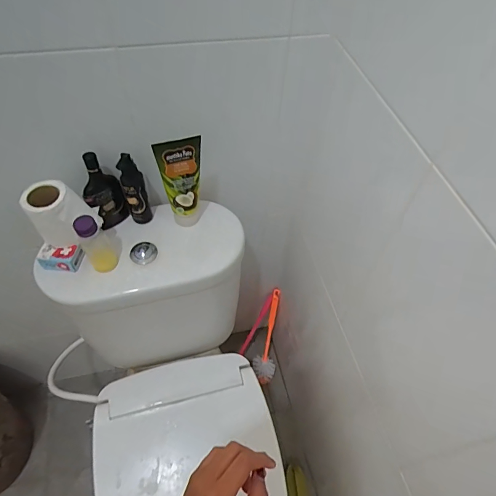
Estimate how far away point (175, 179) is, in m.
0.625
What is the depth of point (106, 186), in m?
0.636
